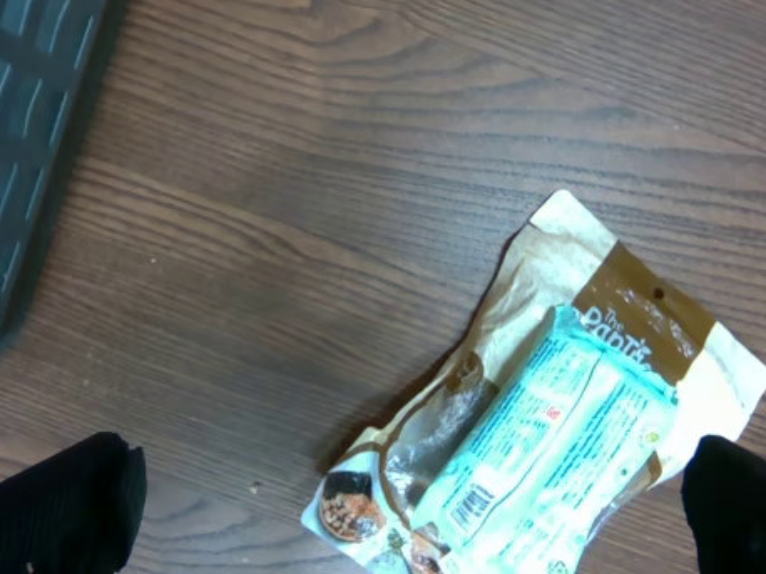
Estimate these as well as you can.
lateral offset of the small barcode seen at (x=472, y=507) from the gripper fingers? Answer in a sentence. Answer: Taken left-right from the claw, the small barcode seen at (x=472, y=507) is located 1.5 in right.
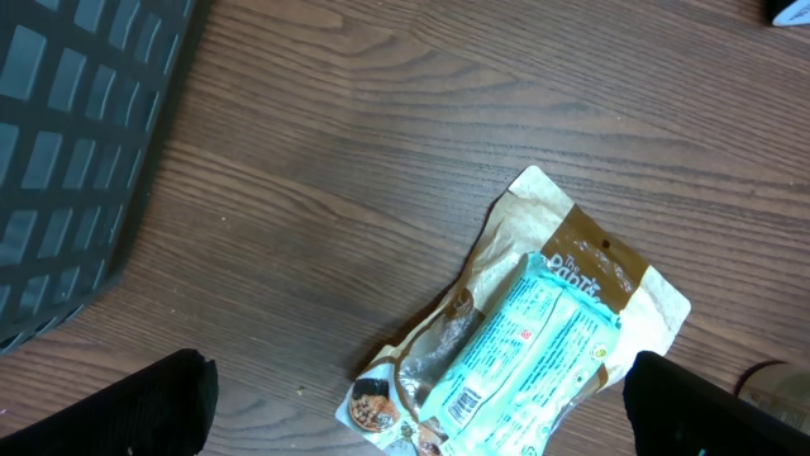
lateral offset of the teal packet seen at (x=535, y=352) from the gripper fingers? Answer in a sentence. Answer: Taken left-right from the claw, the teal packet seen at (x=535, y=352) is located 3.2 in right.
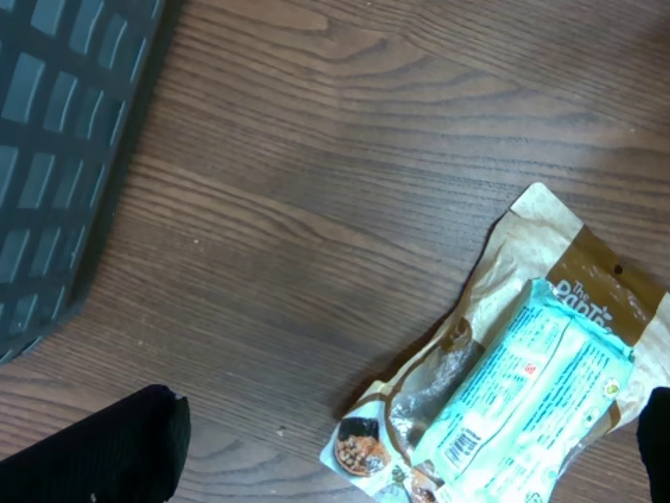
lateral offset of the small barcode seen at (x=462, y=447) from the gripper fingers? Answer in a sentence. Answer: Taken left-right from the claw, the small barcode seen at (x=462, y=447) is located 1.5 in right.
